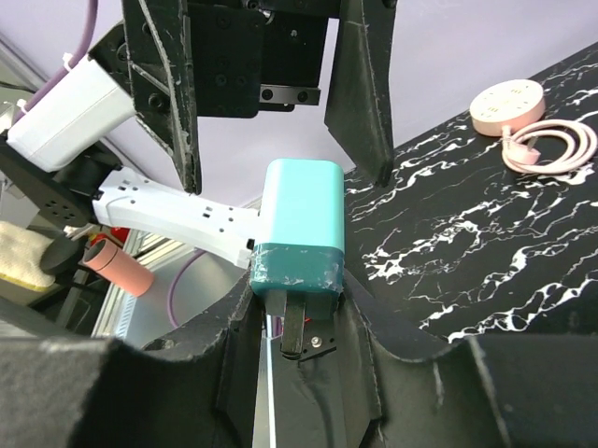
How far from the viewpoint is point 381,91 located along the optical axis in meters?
0.143

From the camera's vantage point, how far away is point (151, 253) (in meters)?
0.901

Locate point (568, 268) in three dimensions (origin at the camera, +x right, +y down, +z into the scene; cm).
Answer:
(28.3, 4.3, 38.5)

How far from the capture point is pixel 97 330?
0.798 metres

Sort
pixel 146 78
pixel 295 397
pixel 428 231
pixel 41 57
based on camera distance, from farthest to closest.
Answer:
pixel 41 57 → pixel 428 231 → pixel 295 397 → pixel 146 78

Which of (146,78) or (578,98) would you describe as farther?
(578,98)

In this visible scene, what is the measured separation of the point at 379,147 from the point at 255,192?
66.4 cm

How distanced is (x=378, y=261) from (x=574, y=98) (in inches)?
14.69

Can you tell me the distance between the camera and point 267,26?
0.179 metres

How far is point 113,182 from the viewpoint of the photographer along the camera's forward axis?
0.428m

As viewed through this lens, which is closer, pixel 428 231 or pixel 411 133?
pixel 428 231

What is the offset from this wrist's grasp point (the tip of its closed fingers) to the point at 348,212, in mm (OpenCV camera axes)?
(79, -46, 475)

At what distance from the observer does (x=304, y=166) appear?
11.6 centimetres

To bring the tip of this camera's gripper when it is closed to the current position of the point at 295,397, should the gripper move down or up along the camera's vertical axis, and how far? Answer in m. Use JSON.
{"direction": "down", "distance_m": 0.190}

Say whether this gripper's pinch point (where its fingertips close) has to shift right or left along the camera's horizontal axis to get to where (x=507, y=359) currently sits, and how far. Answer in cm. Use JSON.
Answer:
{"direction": "right", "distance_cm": 2.0}

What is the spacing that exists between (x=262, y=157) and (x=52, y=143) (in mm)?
422

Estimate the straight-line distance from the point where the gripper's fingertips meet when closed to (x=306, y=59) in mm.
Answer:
118

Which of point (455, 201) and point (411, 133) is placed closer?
point (455, 201)

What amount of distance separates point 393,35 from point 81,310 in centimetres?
253.9

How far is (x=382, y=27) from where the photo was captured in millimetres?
149

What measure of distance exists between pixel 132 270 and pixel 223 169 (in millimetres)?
291

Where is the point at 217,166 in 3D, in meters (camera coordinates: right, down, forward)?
(-0.172, -0.124, 0.737)

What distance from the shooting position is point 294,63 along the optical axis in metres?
0.193

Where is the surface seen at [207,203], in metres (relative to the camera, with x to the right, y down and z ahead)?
(-0.116, -0.030, 0.447)

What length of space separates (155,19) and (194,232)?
1.078 ft

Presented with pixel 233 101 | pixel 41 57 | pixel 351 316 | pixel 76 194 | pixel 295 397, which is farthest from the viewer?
pixel 41 57

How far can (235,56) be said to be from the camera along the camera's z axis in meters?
0.173
